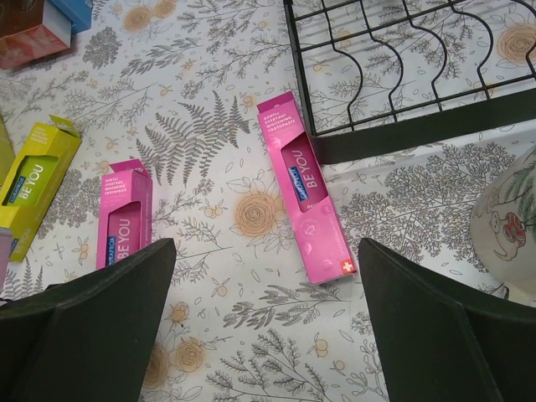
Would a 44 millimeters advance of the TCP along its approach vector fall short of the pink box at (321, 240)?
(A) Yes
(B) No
(A) Yes
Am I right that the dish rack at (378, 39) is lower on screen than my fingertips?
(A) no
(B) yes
(A) no
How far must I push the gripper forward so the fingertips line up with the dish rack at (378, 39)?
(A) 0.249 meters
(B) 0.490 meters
(A) 0.249 meters
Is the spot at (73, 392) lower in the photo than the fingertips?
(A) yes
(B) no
(A) yes
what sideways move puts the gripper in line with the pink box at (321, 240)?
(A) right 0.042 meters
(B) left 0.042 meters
(A) right 0.042 meters
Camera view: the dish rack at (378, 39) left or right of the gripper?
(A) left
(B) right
(B) right
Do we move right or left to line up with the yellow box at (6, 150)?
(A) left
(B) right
(A) left
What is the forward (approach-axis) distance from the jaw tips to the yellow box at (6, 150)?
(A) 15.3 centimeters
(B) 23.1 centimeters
(B) 23.1 centimeters
